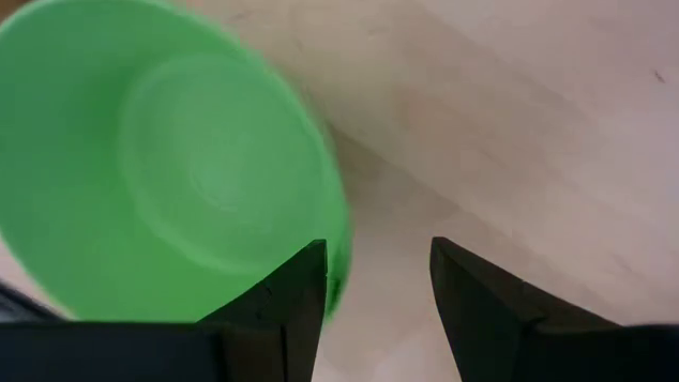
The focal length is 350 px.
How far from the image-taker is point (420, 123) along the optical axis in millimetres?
114

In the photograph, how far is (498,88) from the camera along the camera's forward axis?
0.344 feet

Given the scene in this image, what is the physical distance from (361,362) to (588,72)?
5.74 inches

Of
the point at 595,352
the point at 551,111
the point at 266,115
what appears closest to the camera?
the point at 595,352

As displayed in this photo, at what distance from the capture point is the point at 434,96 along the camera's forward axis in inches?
4.34

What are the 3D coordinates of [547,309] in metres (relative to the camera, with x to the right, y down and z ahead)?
(0.038, 0.022, 0.061)

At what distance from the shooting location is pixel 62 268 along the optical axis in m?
0.13

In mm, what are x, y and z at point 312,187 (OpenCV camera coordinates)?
(-10, -1, 131)

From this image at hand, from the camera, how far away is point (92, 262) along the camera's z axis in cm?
13.4

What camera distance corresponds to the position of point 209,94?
128 millimetres

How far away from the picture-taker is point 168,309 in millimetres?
137

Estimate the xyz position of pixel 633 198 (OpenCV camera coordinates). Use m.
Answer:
(0.093, 0.002, 0.107)

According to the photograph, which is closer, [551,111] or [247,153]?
[551,111]

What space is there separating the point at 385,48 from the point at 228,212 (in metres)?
0.09

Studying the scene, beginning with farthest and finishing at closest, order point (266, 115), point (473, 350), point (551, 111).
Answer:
point (266, 115), point (551, 111), point (473, 350)

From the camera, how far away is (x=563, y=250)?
0.391ft

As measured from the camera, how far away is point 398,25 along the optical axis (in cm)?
10.5

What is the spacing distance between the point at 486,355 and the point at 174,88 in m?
0.13

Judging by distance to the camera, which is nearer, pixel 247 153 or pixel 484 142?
pixel 484 142

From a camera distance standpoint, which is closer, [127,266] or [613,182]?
[613,182]

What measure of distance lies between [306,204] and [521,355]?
0.09 m

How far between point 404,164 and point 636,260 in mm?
85

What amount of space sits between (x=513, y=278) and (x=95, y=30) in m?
0.14
